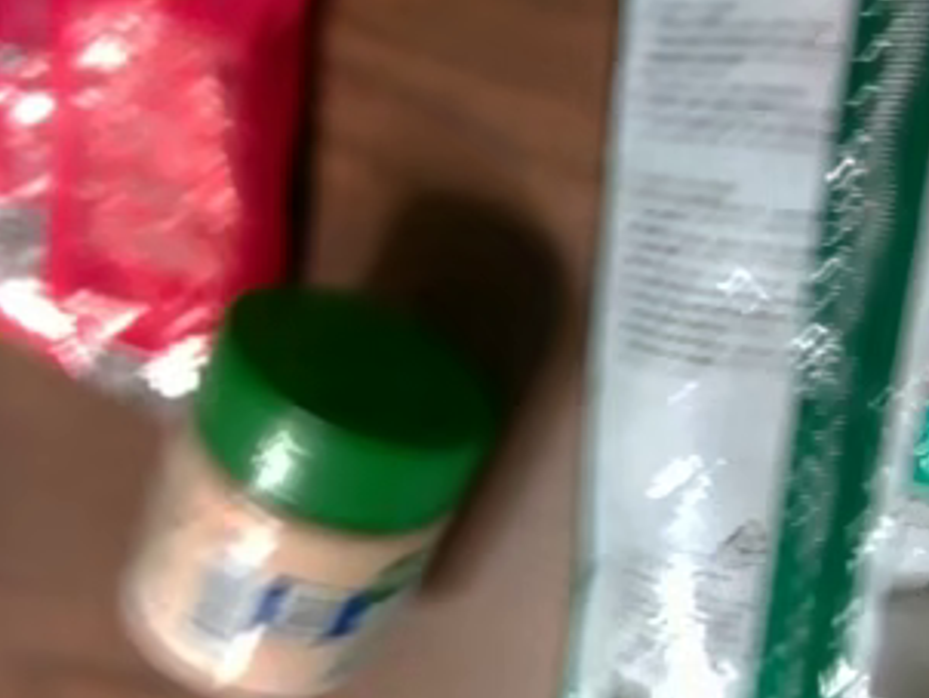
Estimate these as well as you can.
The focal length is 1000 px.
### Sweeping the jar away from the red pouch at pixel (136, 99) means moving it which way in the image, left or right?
right

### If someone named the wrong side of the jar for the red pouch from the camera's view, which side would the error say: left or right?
right

